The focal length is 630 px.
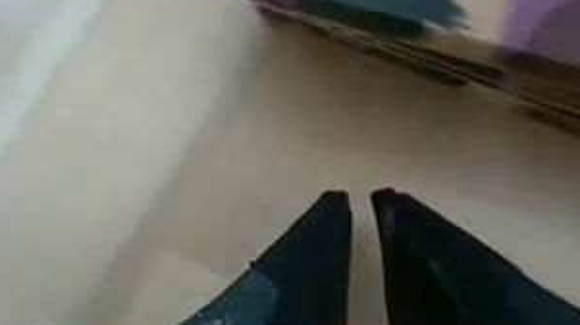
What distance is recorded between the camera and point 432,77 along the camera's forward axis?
120mm

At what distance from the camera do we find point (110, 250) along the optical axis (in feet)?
0.406

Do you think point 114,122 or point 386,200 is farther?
point 114,122

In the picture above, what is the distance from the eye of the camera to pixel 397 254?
3.57 inches

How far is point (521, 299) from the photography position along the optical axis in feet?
0.221

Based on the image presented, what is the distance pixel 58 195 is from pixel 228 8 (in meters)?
0.054

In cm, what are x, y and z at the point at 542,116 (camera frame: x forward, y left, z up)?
(11.5, -4.7, 0.9)

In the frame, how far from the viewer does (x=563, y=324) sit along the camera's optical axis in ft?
0.203

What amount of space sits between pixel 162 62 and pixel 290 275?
3.00 inches

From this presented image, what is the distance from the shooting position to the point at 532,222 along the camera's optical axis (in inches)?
4.32

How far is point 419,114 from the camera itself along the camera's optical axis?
0.393 feet

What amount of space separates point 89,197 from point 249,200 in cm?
3.3

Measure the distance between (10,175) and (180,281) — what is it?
0.046 metres

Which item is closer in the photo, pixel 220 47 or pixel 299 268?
pixel 299 268

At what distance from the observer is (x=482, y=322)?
63 mm

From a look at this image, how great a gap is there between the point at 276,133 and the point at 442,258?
2.16 inches

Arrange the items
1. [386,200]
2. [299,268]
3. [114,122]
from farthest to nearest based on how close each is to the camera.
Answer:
[114,122]
[386,200]
[299,268]

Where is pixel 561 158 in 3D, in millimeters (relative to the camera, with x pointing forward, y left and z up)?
(112, -50, 1)

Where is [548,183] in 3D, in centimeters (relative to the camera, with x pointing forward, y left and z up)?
(11.1, -4.6, -0.4)

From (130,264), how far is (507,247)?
7.0 cm

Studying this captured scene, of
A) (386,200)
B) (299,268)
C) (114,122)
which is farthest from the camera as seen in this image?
(114,122)

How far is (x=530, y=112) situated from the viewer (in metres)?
0.116

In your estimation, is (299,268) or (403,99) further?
(403,99)
